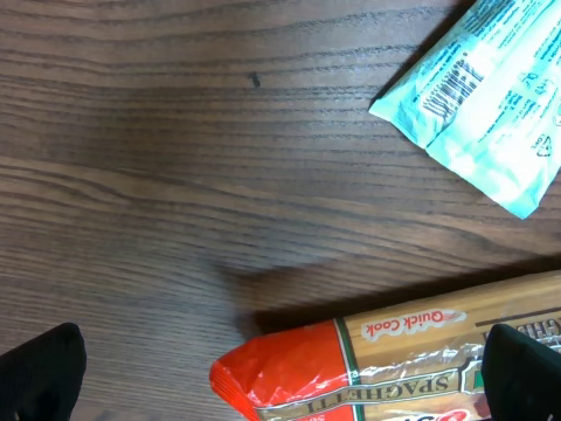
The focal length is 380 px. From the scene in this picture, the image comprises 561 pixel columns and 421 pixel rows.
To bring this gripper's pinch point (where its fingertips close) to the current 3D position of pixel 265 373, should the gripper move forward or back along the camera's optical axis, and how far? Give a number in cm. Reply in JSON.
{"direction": "forward", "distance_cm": 8.5}

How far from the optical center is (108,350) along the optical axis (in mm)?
231

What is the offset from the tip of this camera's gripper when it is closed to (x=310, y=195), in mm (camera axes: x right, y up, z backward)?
(17, 42, -105)

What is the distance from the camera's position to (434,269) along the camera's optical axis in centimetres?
21.3

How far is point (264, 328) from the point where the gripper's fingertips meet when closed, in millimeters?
135

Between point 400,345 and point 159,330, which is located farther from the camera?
point 159,330

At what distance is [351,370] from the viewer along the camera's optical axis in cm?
17.9

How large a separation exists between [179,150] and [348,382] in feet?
0.461

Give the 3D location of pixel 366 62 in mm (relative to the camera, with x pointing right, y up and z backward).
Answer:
(40, 70, -179)

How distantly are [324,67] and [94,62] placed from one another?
0.110 meters

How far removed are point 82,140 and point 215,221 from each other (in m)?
0.079

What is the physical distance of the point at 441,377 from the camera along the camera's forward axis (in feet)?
0.600

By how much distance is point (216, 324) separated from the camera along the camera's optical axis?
225 millimetres

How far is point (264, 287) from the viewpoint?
0.711 feet

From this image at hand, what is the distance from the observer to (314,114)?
7.35 inches

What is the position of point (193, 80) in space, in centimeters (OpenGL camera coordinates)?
(-4.2, 6.2, -18.2)

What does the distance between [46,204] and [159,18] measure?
114 millimetres

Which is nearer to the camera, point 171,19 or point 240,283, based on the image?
point 171,19

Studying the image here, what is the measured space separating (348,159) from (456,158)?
0.050 meters

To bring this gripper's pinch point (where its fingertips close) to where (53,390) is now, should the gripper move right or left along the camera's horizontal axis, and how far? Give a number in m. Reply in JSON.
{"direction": "left", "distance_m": 0.049}

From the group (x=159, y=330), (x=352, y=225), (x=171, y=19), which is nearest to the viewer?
(x=171, y=19)

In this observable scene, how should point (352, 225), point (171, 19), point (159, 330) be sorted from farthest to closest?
point (159, 330), point (352, 225), point (171, 19)

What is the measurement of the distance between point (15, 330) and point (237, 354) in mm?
144

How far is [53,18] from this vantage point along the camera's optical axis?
0.567 feet

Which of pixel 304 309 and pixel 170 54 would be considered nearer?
pixel 170 54

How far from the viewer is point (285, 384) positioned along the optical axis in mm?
178

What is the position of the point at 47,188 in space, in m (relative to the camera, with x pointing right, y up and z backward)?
(-0.123, 0.011, -0.199)
